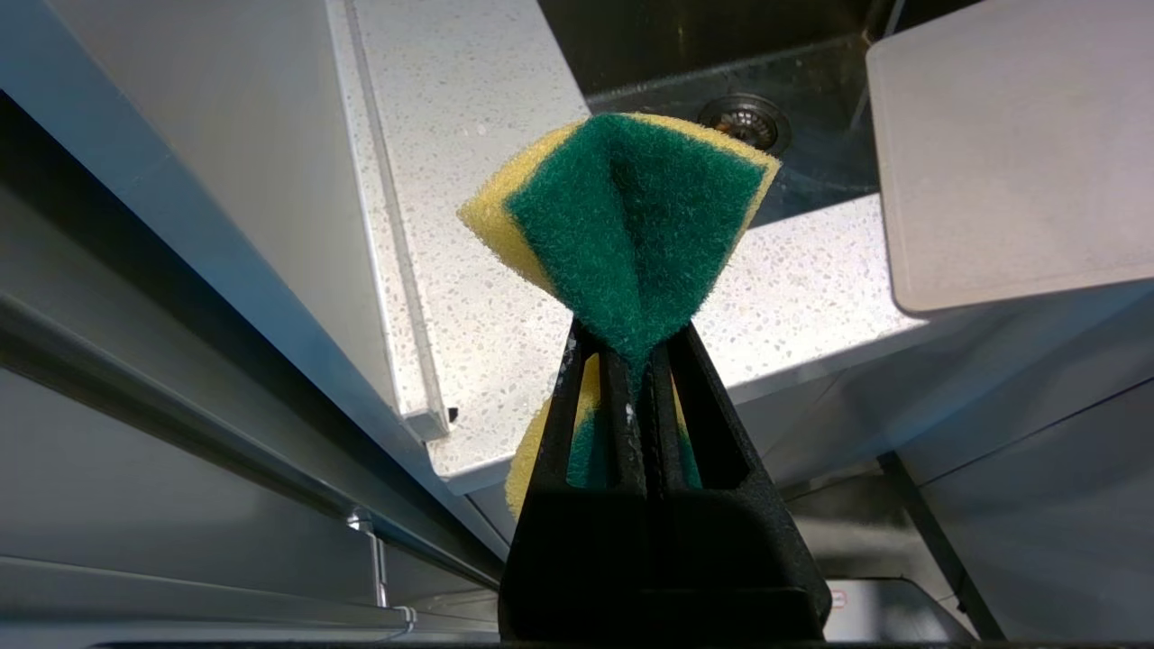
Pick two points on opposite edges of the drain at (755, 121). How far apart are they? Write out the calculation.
Real size ≈ 11.3 cm
Endpoints: (710, 101), (790, 136)
Apparent size = √((790 − 710)² + (136 − 101)²) = 87 px
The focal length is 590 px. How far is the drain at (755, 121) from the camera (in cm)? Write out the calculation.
Depth = focal length × real size / apparent size = 590 × 11.3 / 87 = 76.6 cm
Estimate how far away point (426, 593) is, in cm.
42.2
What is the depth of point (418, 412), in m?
0.290
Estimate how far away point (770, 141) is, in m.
0.734
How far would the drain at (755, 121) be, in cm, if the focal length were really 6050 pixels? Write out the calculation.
Depth = focal length × real size / apparent size = 6050 × 11.3 / 87 = 785.8 cm
